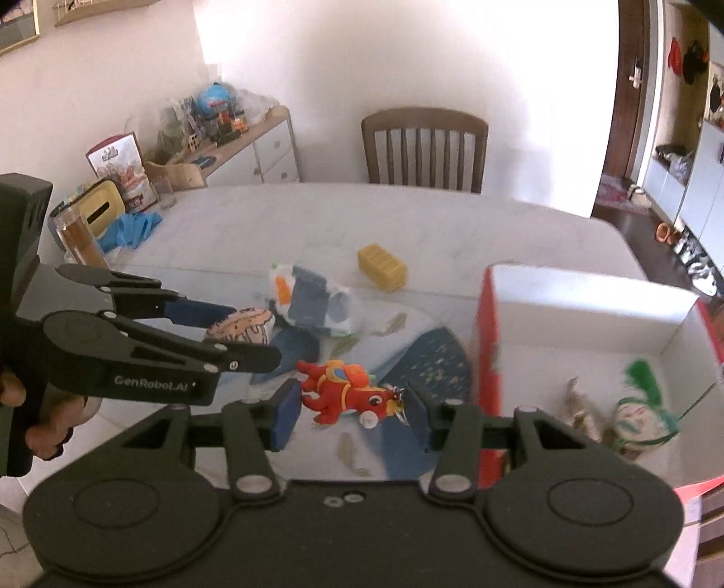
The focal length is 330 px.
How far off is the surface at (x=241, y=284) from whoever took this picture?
Roughly 0.484 m.
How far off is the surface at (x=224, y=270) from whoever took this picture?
Roughly 0.515 m.
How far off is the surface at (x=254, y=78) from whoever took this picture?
Roughly 1.080 m.
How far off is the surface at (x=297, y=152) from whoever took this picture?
Roughly 1.310 m.
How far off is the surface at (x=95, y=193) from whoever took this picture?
Roughly 0.601 m.
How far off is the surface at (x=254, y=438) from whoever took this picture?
Roughly 0.078 m.
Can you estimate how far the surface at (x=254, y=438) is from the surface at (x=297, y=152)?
approx 1.431 m
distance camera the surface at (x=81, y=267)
I'd say 0.174 m.
